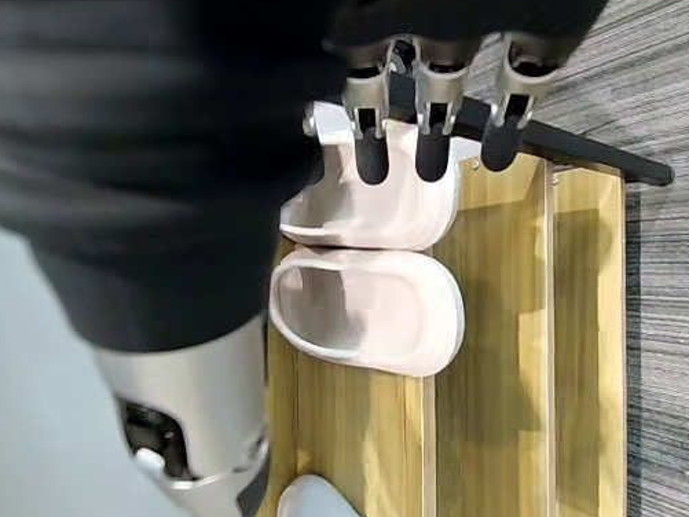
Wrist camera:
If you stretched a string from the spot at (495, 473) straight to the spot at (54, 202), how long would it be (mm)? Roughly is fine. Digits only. 528
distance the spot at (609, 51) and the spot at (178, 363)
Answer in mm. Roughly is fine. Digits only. 784
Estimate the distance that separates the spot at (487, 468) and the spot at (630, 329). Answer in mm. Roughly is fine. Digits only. 319
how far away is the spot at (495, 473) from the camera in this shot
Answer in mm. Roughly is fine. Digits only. 470
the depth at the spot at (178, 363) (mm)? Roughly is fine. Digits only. 57
